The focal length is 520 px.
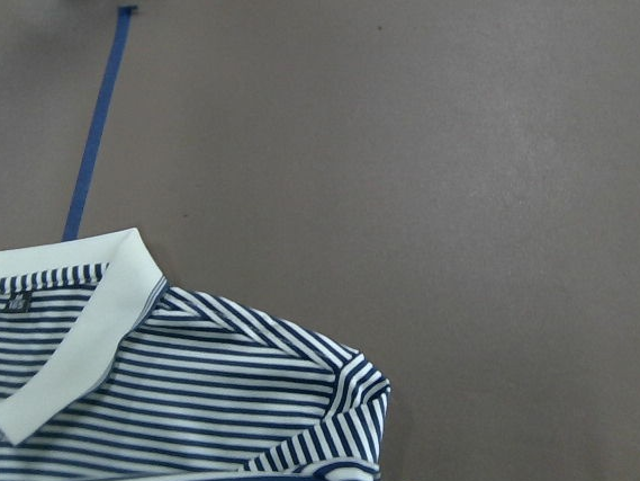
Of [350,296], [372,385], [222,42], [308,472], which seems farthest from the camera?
[222,42]

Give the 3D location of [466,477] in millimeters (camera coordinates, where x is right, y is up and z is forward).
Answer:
(71, -115, 254)

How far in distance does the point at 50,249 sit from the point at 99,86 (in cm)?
12.1

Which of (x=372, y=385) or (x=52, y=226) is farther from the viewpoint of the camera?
(x=52, y=226)

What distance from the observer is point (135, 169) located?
0.335 m

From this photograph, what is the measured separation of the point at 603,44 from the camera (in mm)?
323

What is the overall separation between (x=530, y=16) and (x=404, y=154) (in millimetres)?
127

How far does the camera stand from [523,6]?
1.115 feet

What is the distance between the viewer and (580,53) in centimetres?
32.3

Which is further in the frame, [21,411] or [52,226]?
[52,226]

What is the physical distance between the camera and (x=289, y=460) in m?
0.253

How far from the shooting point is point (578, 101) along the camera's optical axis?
313mm

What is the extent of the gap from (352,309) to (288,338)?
39 mm

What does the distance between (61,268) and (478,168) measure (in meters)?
0.257

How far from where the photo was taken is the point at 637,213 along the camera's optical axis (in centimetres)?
28.6

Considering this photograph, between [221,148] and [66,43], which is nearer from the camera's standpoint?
[221,148]

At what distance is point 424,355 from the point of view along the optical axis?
10.85 inches

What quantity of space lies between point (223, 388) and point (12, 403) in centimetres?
12.0

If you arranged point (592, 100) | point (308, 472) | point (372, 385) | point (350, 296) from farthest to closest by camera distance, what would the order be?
1. point (592, 100)
2. point (350, 296)
3. point (372, 385)
4. point (308, 472)

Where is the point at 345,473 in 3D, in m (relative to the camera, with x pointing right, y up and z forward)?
(0.012, -0.105, 0.235)

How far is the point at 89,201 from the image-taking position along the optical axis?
33.2 cm

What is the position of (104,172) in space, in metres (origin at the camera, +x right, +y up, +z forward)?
(-0.141, 0.044, 0.337)

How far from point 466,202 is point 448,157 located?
3.1 centimetres
